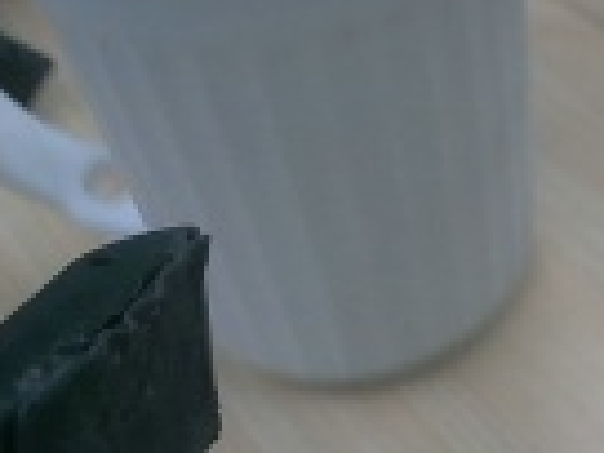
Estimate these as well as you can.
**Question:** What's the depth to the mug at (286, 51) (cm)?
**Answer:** 14.3

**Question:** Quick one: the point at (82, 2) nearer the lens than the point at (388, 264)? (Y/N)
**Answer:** Y.

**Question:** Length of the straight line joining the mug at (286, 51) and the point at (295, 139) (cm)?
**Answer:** 1.7

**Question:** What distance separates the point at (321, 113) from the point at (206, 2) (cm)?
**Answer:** 2.5

